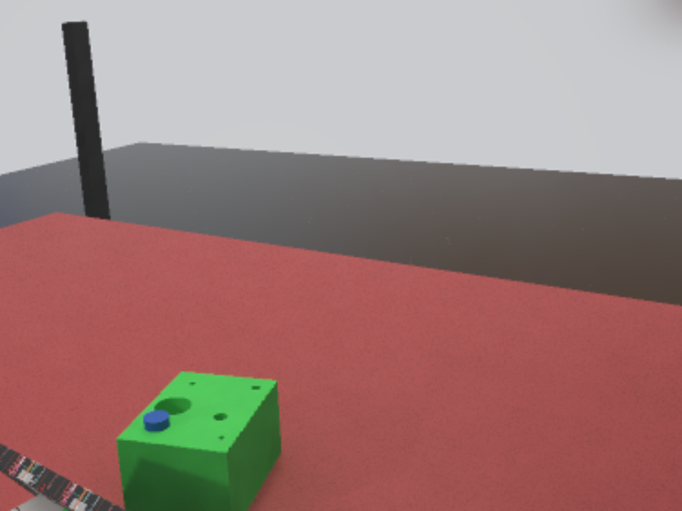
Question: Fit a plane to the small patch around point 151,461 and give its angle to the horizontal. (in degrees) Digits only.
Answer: 90

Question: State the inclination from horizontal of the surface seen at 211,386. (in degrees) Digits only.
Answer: 0

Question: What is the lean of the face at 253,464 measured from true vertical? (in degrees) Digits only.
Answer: 0

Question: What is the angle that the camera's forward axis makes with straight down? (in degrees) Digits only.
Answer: 73

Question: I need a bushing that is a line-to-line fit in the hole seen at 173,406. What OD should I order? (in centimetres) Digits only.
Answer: 3.5

